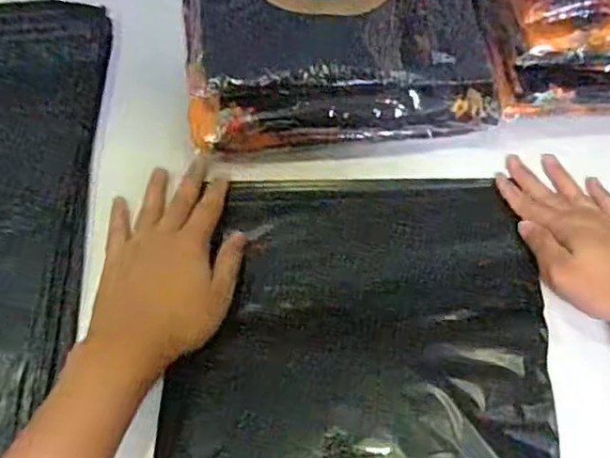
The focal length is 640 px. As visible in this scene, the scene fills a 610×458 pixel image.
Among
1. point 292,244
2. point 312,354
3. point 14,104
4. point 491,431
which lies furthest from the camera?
point 14,104

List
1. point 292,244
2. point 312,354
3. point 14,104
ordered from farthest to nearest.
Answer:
point 14,104
point 292,244
point 312,354

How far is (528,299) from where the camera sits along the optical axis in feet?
1.542

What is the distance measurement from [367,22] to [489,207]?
0.190 m

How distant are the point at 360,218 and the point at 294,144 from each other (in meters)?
0.084

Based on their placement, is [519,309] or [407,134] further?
[407,134]

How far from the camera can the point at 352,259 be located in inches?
20.07

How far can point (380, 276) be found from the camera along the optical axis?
496 millimetres

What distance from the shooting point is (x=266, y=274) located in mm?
507

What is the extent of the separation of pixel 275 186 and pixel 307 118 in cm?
6.5

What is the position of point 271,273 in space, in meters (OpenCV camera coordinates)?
(-0.026, 0.035, 0.508)

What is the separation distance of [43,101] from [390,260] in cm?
35.3

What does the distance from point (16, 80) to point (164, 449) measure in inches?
14.92

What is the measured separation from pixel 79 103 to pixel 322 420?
37.7cm

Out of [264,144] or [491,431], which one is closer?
[491,431]

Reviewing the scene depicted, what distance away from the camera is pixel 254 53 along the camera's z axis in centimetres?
53.0

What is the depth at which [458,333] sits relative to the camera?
45.1cm

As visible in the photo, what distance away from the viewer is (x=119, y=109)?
610mm

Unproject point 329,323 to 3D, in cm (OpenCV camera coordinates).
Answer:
(1.9, 7.0, 47.8)

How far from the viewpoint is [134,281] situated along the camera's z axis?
45.2 cm

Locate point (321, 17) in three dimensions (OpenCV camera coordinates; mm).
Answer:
(16, -180, 548)

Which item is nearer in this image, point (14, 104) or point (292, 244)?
point (292, 244)

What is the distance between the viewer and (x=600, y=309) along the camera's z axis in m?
0.418
